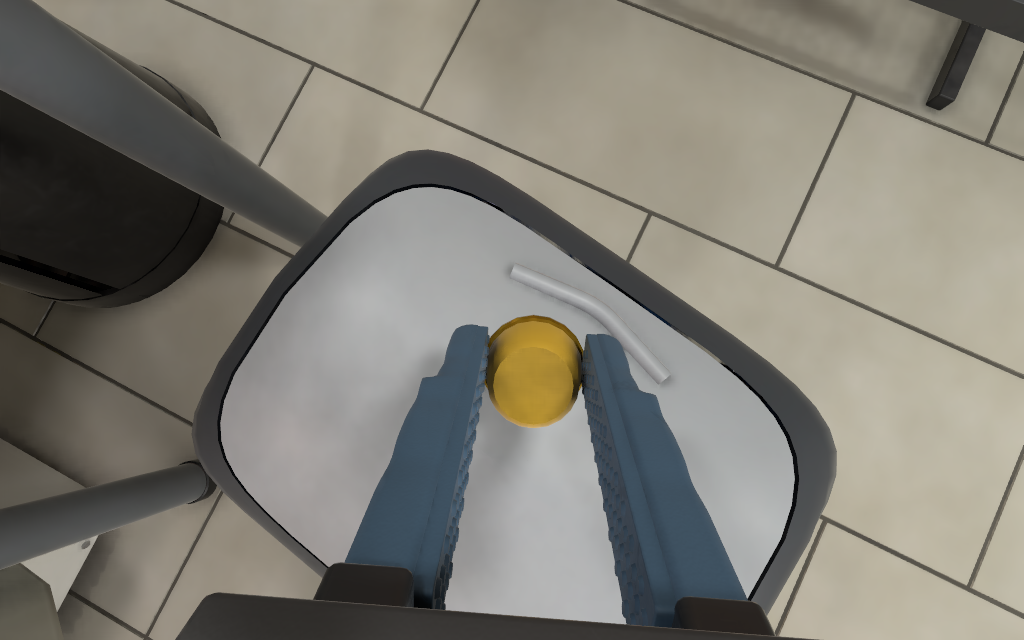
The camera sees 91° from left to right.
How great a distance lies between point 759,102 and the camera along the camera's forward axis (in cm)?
77.5

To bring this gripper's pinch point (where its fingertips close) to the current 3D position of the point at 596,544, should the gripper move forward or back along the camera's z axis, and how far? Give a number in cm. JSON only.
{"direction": "forward", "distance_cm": 4.7}

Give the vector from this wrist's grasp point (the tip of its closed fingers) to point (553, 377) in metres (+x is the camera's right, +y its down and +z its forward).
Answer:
(0.005, 0.006, -0.018)

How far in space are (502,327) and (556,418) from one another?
0.121ft

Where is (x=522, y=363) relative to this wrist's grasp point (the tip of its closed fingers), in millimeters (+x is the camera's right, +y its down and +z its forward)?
(-5, 2, -18)

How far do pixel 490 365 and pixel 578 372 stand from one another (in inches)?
1.06

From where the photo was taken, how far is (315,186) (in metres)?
0.807

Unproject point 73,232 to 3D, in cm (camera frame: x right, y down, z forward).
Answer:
(-55.1, -11.0, 63.3)

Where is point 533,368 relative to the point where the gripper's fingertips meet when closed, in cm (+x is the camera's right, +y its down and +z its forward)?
(-0.1, 0.4, -1.8)

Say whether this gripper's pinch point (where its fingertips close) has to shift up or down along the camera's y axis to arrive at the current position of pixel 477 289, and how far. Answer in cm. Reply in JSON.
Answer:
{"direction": "up", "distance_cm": 2.5}

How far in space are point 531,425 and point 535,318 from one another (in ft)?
0.120

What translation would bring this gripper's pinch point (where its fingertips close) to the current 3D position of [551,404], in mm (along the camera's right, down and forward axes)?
(4, 15, -16)

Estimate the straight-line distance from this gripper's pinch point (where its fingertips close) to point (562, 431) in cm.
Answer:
7.0

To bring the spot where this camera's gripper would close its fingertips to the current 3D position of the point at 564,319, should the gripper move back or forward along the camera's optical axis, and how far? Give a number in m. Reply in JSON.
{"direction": "forward", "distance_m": 0.076}

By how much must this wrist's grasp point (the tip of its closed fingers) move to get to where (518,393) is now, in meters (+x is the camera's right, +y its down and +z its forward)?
(-0.006, 0.011, -0.016)

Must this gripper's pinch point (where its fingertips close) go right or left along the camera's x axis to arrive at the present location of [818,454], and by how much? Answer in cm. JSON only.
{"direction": "right", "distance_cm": 14.3}

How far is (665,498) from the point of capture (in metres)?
0.092

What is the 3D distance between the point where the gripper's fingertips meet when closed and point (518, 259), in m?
0.097

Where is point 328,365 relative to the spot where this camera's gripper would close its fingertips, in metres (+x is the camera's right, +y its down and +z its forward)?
(-0.093, 0.010, 0.065)

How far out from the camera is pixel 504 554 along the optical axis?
220mm
